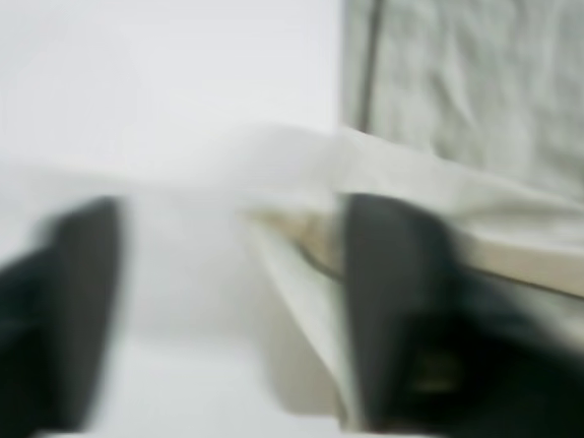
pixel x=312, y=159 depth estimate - 8.4 in
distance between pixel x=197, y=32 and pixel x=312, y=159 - 2.6 in
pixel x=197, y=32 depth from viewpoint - 8.4 in
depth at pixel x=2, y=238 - 8.8 in
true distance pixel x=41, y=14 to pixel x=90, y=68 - 1.1 in
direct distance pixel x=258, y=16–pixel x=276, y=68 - 0.8 in
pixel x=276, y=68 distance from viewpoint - 8.4 in
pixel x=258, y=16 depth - 8.4 in
